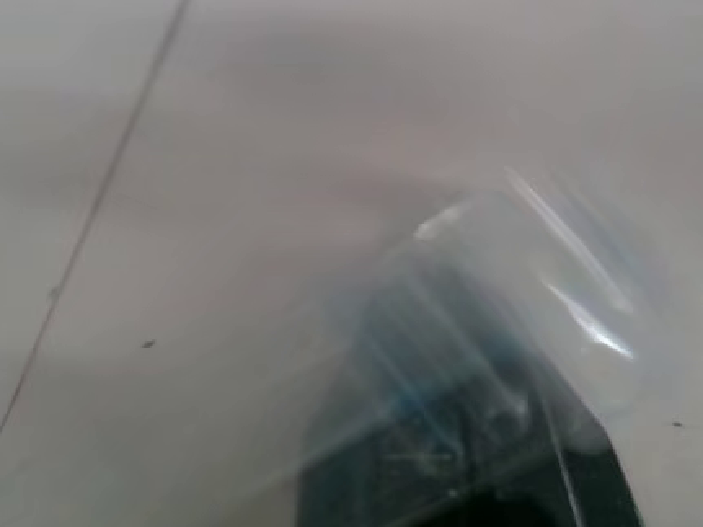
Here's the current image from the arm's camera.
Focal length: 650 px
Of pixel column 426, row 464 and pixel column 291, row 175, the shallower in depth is pixel column 426, row 464.
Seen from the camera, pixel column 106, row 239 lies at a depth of 116 millimetres.
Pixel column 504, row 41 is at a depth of 109 millimetres.
